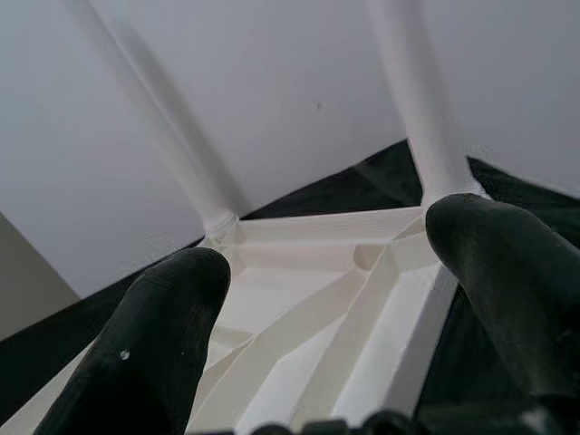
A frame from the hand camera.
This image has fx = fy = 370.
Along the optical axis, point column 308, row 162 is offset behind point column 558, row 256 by 46.8 centimetres.
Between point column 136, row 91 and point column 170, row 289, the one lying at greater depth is point column 136, row 91.
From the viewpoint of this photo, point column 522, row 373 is 6.9 centimetres away.
